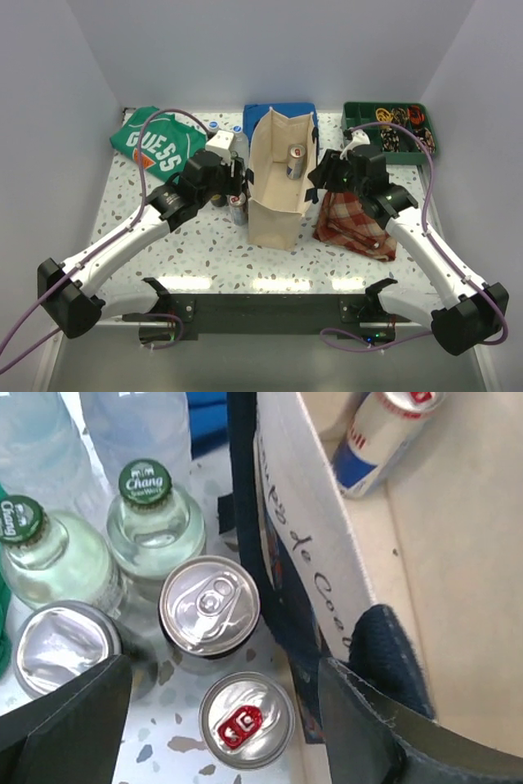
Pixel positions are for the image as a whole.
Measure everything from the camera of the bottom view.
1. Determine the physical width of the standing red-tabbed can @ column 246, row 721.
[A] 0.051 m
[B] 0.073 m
A
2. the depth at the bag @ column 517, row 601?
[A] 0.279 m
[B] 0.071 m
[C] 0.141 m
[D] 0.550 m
A
